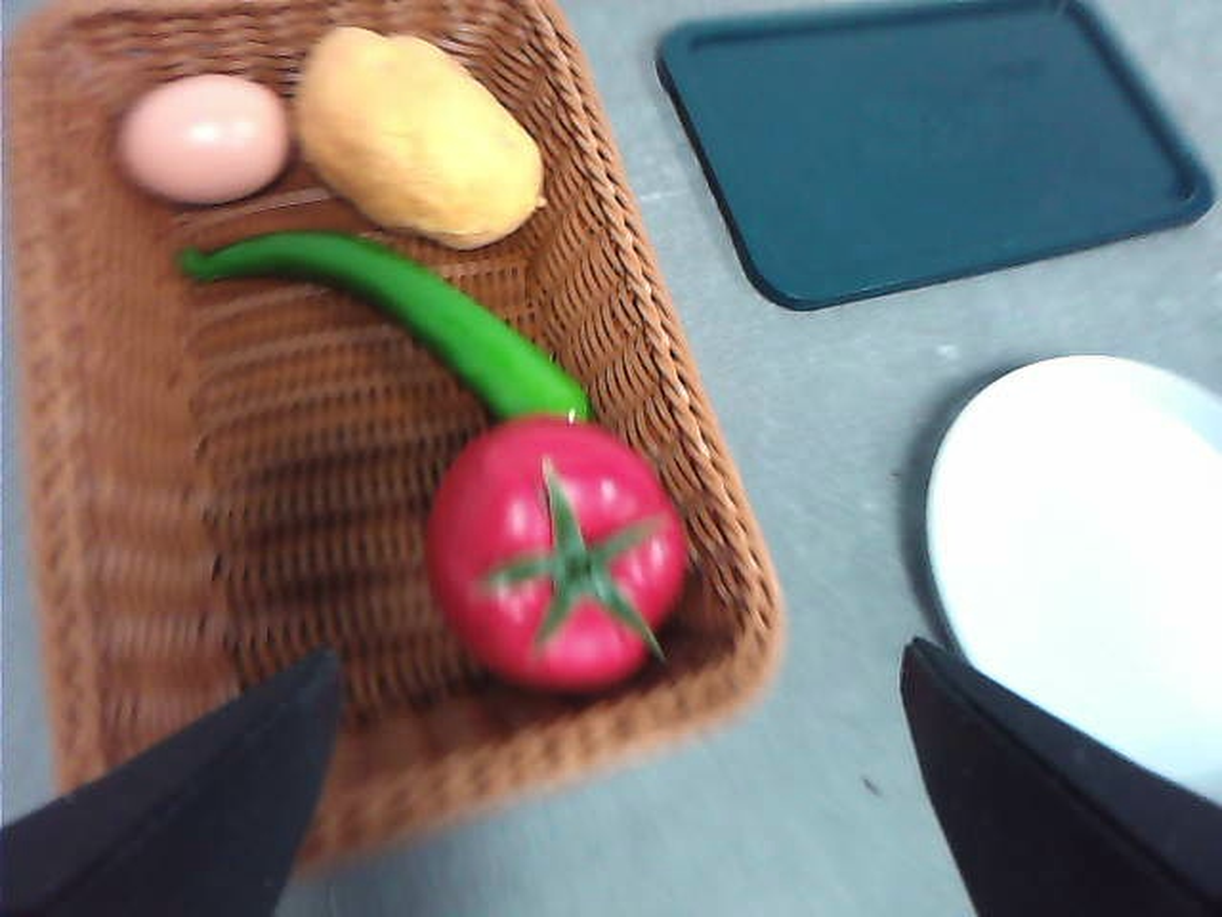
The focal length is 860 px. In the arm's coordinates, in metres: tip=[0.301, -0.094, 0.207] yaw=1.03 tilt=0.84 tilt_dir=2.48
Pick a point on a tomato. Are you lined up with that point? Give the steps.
Tomato: pixel (558, 554)
Going straight down, the gripper lands at: (570, 782)
Error right in the picture ≈ -0.007 m
Error up in the picture ≈ 0.056 m
Picture right, in the arm's axes = (cos(yaw), sin(yaw)) = (cos(1.03), sin(1.03)) = (0.515, 0.857)
Picture up, in the arm's axes = (-sin(yaw), cos(yaw)) = (-0.857, 0.515)
Move = error right · picture right + error up · picture up = -0.007 · (0.515, 0.857) + 0.056 · (-0.857, 0.515) = (-0.052, 0.023) m
New position = tip + move = (0.301, -0.094) + (-0.052, 0.023) = (0.249, -0.071) m
Distance to move = √((-0.052)² + 0.023²) = 0.057 m
Lined up (within 0.02 m)? 0.057 ≥ 0.02, so no
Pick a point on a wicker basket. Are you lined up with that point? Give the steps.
Wicker basket: pixel (86, 575)
Going straight down, the gripper lands at: (570, 782)
Error right in the picture ≈ -0.131 m
Error up in the picture ≈ 0.049 m
Picture right, in the arm's axes = (cos(yaw), sin(yaw)) = (cos(1.03), sin(1.03)) = (0.515, 0.857)
Picture up, in the arm's axes = (-sin(yaw), cos(yaw)) = (-0.857, 0.515)
Move = error right · picture right + error up · picture up = -0.131 · (0.515, 0.857) + 0.049 · (-0.857, 0.515) = (-0.109, -0.087) m
New position = tip + move = (0.301, -0.094) + (-0.109, -0.087) = (0.192, -0.181) m
Distance to move = √((-0.109)² + (-0.087)²) = 0.139 m
Lined up (within 0.02 m)? 0.139 ≥ 0.02, so no
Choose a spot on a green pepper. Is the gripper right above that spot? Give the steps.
Green pepper: pixel (413, 316)
Going straight down, the gripper lands at: (570, 782)
Error right in the picture ≈ -0.059 m
Error up in the picture ≈ 0.157 m
Picture right, in the arm's axes = (cos(yaw), sin(yaw)) = (cos(1.03), sin(1.03)) = (0.515, 0.857)
Picture up, in the arm's axes = (-sin(yaw), cos(yaw)) = (-0.857, 0.515)
Move = error right · picture right + error up · picture up = -0.059 · (0.515, 0.857) + 0.157 · (-0.857, 0.515) = (-0.165, 0.030) m
New position = tip + move = (0.301, -0.094) + (-0.165, 0.030) = (0.136, -0.064) m
Distance to move = √((-0.165)² + 0.030²) = 0.168 m
Lined up (within 0.02 m)? 0.168 ≥ 0.02, so no
